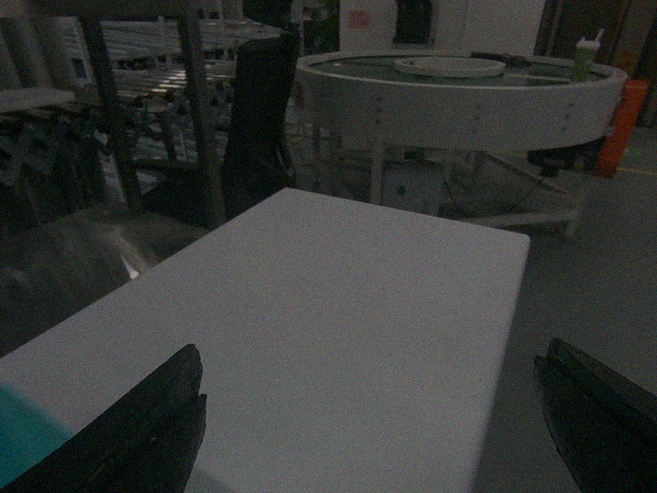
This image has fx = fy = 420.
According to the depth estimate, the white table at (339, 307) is fifty-four centimetres from the camera.
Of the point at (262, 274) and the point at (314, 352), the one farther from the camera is the point at (262, 274).
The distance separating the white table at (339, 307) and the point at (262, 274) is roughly fourteen centimetres.
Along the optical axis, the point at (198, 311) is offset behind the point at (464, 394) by twelve centimetres.
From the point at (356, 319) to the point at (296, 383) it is twelve centimetres.
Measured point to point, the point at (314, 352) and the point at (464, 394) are sixteen centimetres apart.
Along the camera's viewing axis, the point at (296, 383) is forty-two centimetres out.
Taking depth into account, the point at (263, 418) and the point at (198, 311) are nineteen centimetres apart.
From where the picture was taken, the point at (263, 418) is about thirty-nine centimetres away.
